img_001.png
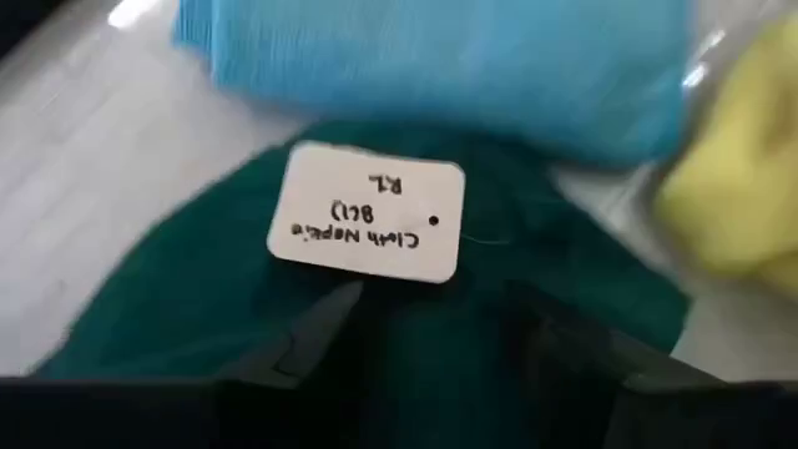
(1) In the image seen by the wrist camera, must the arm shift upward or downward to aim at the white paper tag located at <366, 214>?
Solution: up
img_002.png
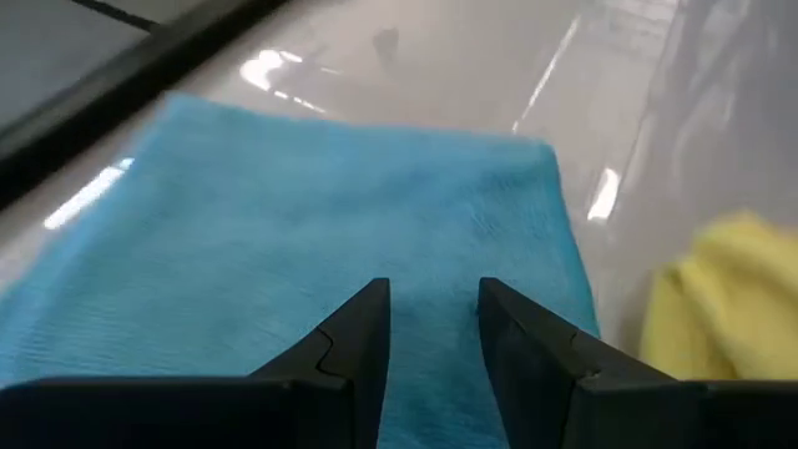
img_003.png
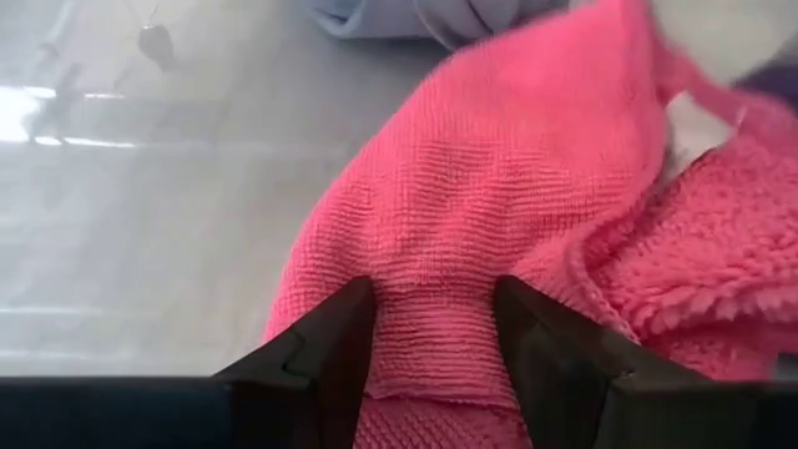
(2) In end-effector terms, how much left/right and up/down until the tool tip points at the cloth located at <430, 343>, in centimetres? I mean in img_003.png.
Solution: 0.3 left, 0.4 down
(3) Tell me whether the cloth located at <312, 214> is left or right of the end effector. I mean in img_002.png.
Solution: left
